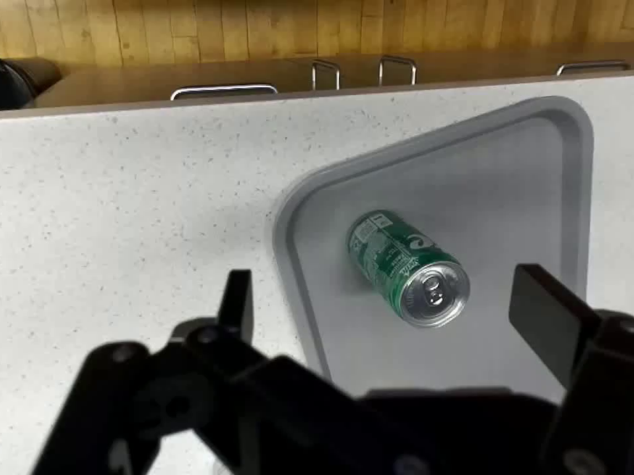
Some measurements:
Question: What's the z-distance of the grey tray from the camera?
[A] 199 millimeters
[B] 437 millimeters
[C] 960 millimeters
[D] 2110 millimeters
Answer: B

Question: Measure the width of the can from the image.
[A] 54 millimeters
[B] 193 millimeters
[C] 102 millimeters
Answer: A

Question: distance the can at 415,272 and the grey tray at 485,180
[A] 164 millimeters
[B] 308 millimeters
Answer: A

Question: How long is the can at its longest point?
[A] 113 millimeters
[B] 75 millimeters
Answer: A

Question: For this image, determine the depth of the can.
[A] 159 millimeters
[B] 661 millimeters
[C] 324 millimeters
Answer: C

